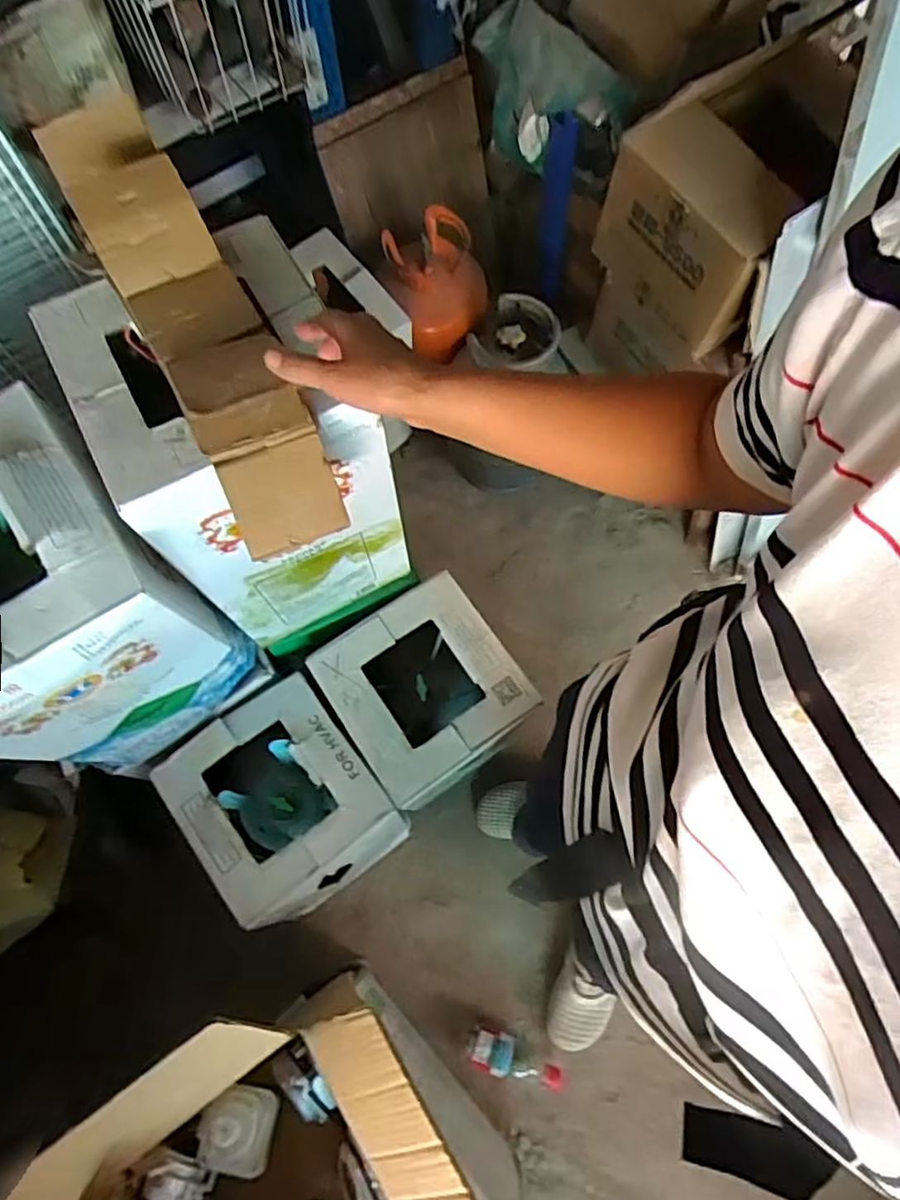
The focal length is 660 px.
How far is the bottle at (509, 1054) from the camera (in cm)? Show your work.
Edges: (466, 1050), (563, 1074)
Actual size ≈ 17.2 cm
Apparent size = sqrt((563 - 466)^2 + (1074 - 1050)^2) = 100 px
Depth = focal length * actual size / apparent size = 660 * 17.2 / 100 = 113.5 cm
